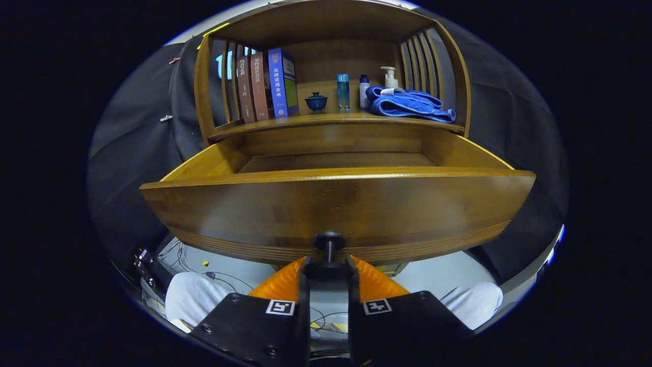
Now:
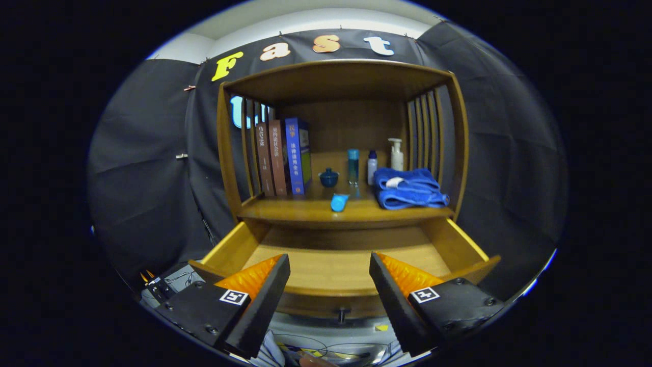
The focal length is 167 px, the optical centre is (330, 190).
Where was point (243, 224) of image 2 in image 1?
[215, 146]
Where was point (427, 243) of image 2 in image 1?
[434, 166]
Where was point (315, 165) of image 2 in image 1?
[302, 93]
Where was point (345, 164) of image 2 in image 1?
[335, 90]
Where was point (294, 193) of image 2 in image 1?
[276, 116]
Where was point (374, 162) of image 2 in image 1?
[366, 85]
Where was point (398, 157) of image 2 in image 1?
[392, 82]
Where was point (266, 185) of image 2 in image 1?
[245, 111]
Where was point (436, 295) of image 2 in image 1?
on the gripper
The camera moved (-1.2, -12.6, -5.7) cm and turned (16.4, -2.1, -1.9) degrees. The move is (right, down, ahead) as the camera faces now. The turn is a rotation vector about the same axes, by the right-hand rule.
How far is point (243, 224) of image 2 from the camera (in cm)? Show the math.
Match in image 1: (215, 146)
Lens distortion: too large to triangulate
Depth by eye ~ 36.5 cm
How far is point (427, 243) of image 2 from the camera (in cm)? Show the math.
Match in image 1: (434, 166)
Lens distortion: too large to triangulate
Depth by eye ~ 37.5 cm
